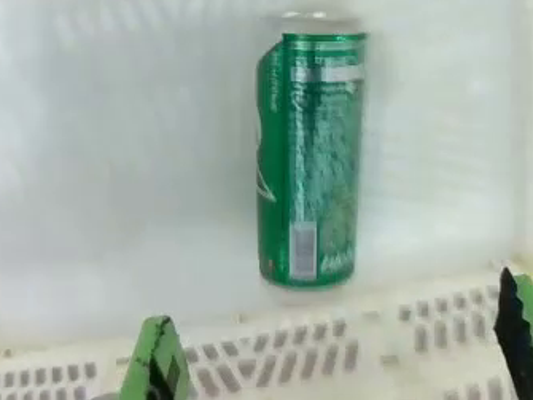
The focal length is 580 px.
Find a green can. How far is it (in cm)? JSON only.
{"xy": [311, 160], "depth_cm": 27.2}
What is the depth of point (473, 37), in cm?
30.0
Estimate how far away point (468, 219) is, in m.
0.338
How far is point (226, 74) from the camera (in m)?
0.292
